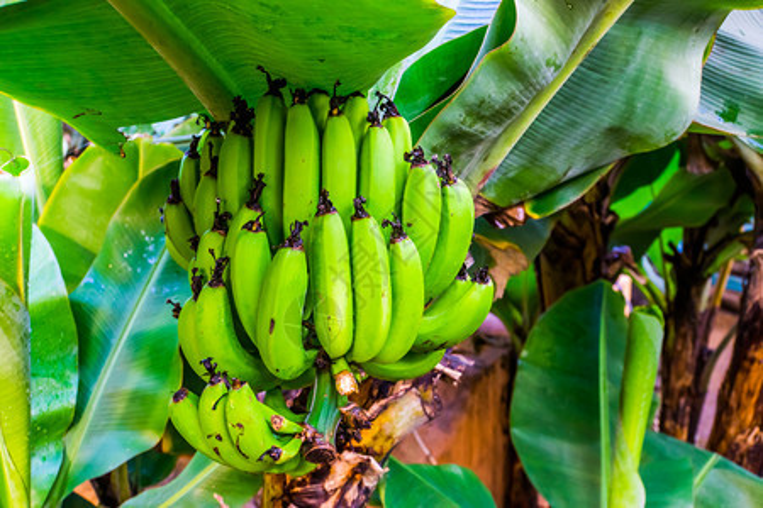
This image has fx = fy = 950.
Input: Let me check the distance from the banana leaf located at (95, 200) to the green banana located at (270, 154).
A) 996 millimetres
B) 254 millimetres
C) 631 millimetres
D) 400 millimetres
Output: C) 631 millimetres
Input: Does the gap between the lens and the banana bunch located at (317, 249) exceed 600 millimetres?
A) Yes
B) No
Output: A) Yes
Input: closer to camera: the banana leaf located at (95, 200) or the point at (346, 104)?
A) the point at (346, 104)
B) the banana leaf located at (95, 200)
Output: A) the point at (346, 104)
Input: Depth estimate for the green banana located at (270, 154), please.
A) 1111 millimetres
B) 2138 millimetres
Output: A) 1111 millimetres
